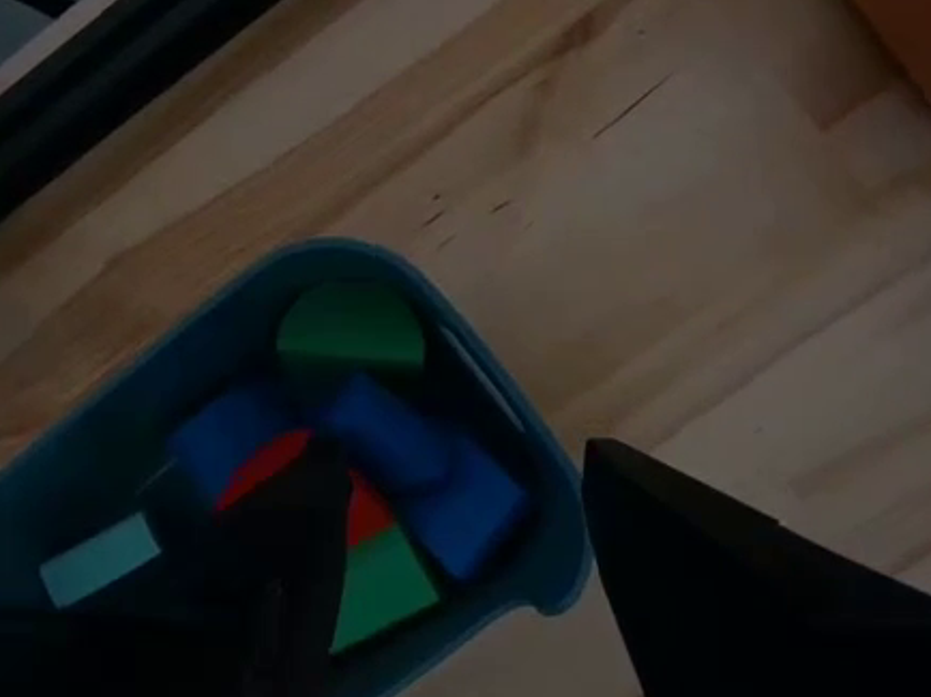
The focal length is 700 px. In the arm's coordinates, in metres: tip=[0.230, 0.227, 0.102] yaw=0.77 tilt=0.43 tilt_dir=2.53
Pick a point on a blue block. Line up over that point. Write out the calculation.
Blue block: pixel (460, 520)
Spot straight below the gripper: (477, 446)
Error right in the picture ≈ -0.005 m
Error up in the picture ≈ -0.019 m
Picture right, in the arm's axes = (cos(yaw), sin(yaw)) = (cos(0.77), sin(0.77)) = (0.718, 0.696)
Picture up, in the arm's axes = (-sin(yaw), cos(yaw)) = (-0.696, 0.718)
Move = error right × picture right + error up × picture up = -0.005 × (0.718, 0.696) + (-0.019) × (-0.696, 0.718) = (0.010, -0.017) m
Goal = tip + move = (0.230, 0.227) + (0.010, -0.017) = (0.240, 0.210) m
Length of the move = √(0.010² + (-0.017)²) = 0.01972 m
Already lined up (within 0.02 m)? 0.01972 < 0.02, so yes
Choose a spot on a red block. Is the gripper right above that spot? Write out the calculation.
Red block: pixel (370, 515)
Spot straight below the gripper: (477, 446)
Error right in the picture ≈ -0.027 m
Error up in the picture ≈ -0.018 m
Picture right, in the arm's axes = (cos(yaw), sin(yaw)) = (cos(0.77), sin(0.77)) = (0.718, 0.696)
Picture up, in the arm's axes = (-sin(yaw), cos(yaw)) = (-0.696, 0.718)
Move = error right × picture right + error up × picture up = -0.027 × (0.718, 0.696) + (-0.018) × (-0.696, 0.718) = (-0.007, -0.032) m
Goal = tip + move = (0.230, 0.227) + (-0.007, -0.032) = (0.223, 0.195) m
Length of the move = √((-0.007)² + (-0.032)²) = 0.033 m
Lined up (within 0.02 m)? 0.033 ≥ 0.02, so no
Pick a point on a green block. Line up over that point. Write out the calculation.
Green block: pixel (350, 324)
Spot straight below the gripper: (477, 446)
Error right in the picture ≈ -0.032 m
Error up in the picture ≈ 0.031 m
Picture right, in the arm's axes = (cos(yaw), sin(yaw)) = (cos(0.77), sin(0.77)) = (0.718, 0.696)
Picture up, in the arm's axes = (-sin(yaw), cos(yaw)) = (-0.696, 0.718)
Move = error right × picture right + error up × picture up = -0.032 × (0.718, 0.696) + 0.031 × (-0.696, 0.718) = (-0.045, 0.000) m
Goal = tip + move = (0.230, 0.227) + (-0.045, 0.000) = (0.185, 0.227) m
Length of the move = √((-0.045)² + 0.000²) = 0.045 m
Already lined up (within 0.02 m)? 0.045 ≥ 0.02, so no
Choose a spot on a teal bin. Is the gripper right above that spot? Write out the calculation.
Teal bin: pixel (63, 490)
Spot straight below the gripper: (477, 446)
Error right in the picture ≈ -0.112 m
Error up in the picture ≈ -0.012 m
Picture right, in the arm's axes = (cos(yaw), sin(yaw)) = (cos(0.77), sin(0.77)) = (0.718, 0.696)
Picture up, in the arm's axes = (-sin(yaw), cos(yaw)) = (-0.696, 0.718)
Move = error right × picture right + error up × picture up = -0.112 × (0.718, 0.696) + (-0.012) × (-0.696, 0.718) = (-0.072, -0.087) m
Goal = tip + move = (0.230, 0.227) + (-0.072, -0.087) = (0.158, 0.140) m
Length of the move = √((-0.072)² + (-0.087)²) = 0.113 m
Lined up (within 0.02 m)? 0.113 ≥ 0.02, so no
